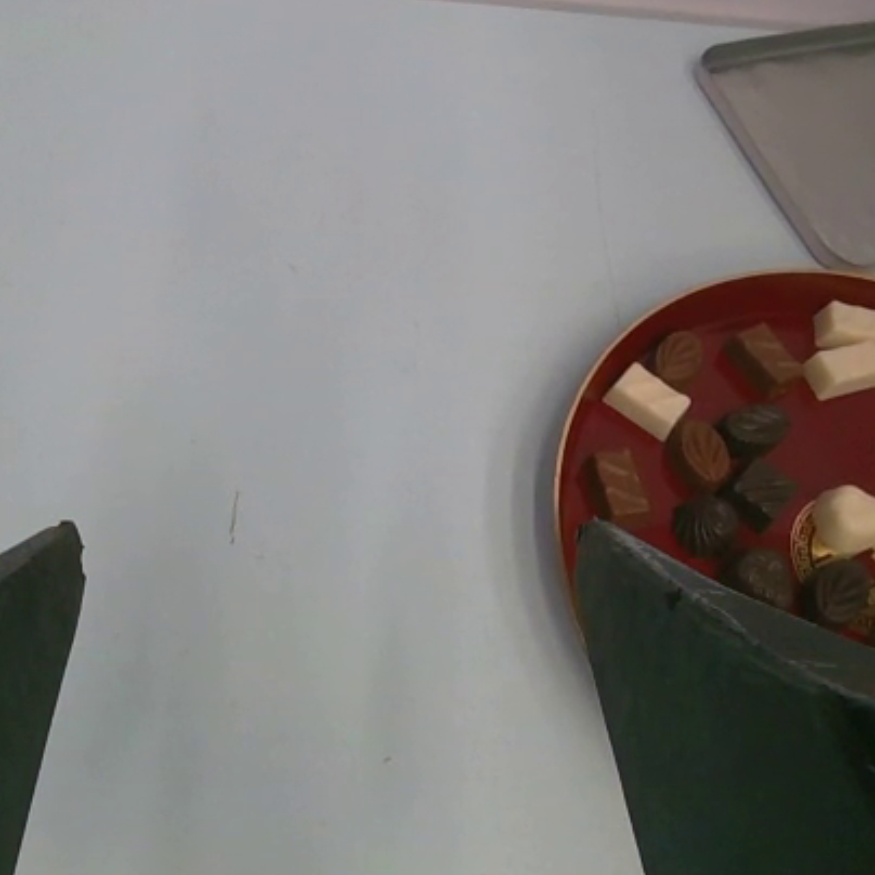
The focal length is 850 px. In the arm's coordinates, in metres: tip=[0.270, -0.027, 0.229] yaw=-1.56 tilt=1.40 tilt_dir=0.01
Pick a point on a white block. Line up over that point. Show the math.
White block: at (640, 395)
Where the gripper would land: (318, 759)
Gap right in the image ≈ 0.153 m
Gap up in the image ≈ 0.162 m
Image right, in the arm's axes = (cos(yaw), sin(yaw)) = (cos(-1.56), sin(-1.56)) = (0.011, -1.000)
Image up, in the arm's axes = (-sin(yaw), cos(yaw)) = (1.000, 0.011)
Move = gap right × image right + gap up × image up = 0.153 × (0.011, -1.000) + 0.162 × (1.000, 0.011) = (0.164, -0.151) m
Goal = tip + move = (0.270, -0.027) + (0.164, -0.151) = (0.434, -0.178) m
Length of the move = √(0.164² + (-0.151)²) = 0.223 m
Already lined up (within 0.02 m)? 0.223 ≥ 0.02, so no
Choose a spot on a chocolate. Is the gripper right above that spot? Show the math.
Chocolate: at (759, 356)
Where the gripper would land: (318, 759)
Gap right in the image ≈ 0.218 m
Gap up in the image ≈ 0.187 m
Image right, in the arm's axes = (cos(yaw), sin(yaw)) = (cos(-1.56), sin(-1.56)) = (0.011, -1.000)
Image up, in the arm's axes = (-sin(yaw), cos(yaw)) = (1.000, 0.011)
Move = gap right × image right + gap up × image up = 0.218 × (0.011, -1.000) + 0.187 × (1.000, 0.011) = (0.189, -0.216) m
Goal = tip + move = (0.270, -0.027) + (0.189, -0.216) = (0.459, -0.243) m
Length of the move = √(0.189² + (-0.216)²) = 0.287 m
Lined up (within 0.02 m)? 0.287 ≥ 0.02, so no
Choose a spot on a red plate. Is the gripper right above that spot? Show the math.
Red plate: at (865, 438)
Where the gripper would land: (318, 759)
Gap right in the image ≈ 0.269 m
Gap up in the image ≈ 0.148 m
Image right, in the arm's axes = (cos(yaw), sin(yaw)) = (cos(-1.56), sin(-1.56)) = (0.011, -1.000)
Image up, in the arm's axes = (-sin(yaw), cos(yaw)) = (1.000, 0.011)
Move = gap right × image right + gap up × image up = 0.269 × (0.011, -1.000) + 0.148 × (1.000, 0.011) = (0.151, -0.267) m
Goal = tip + move = (0.270, -0.027) + (0.151, -0.267) = (0.421, -0.294) m
Length of the move = √(0.151² + (-0.267)²) = 0.307 m
Lined up (within 0.02 m)? 0.307 ≥ 0.02, so no
